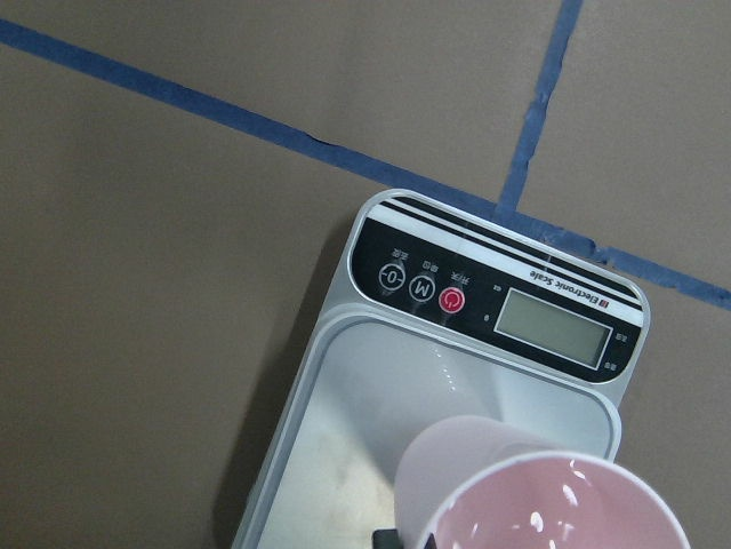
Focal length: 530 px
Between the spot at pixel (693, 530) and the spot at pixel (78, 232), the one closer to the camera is the spot at pixel (78, 232).
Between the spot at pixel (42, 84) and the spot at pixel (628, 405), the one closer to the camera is the spot at pixel (42, 84).
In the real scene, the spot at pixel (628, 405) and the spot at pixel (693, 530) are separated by 81 mm, point to point.
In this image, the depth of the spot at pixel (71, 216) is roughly 236 mm.
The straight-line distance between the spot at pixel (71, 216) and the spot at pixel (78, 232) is 8 mm.
